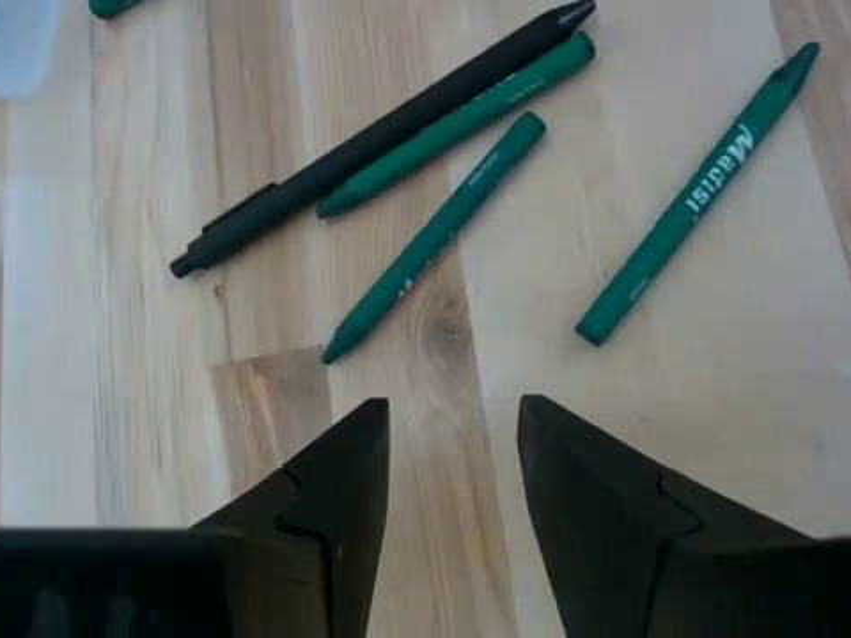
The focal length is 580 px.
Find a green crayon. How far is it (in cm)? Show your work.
Pixel: (555, 68)
Endpoints: (320, 214), (590, 45)
Size in pixels = sqrt((590 - 320)**2 + (214 - 45)**2) = 319 px
Actual size ~ 8.7 cm
Distance from the camera = focal length * actual size / size in pixels = 580 * 8.7 / 319 = 15.8 cm
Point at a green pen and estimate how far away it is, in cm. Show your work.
Pixel: (773, 100)
Endpoints: (587, 338), (816, 44)
Size in pixels = sqrt((816 - 587)**2 + (338 - 44)**2) = 373 px
Actual size ~ 8.8 cm
Distance from the camera = focal length * actual size / size in pixels = 580 * 8.8 / 373 = 13.7 cm
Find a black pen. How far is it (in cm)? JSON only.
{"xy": [261, 213], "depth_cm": 17.4}
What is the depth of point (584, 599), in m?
0.077
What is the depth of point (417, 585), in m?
0.147
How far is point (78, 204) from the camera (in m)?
0.208
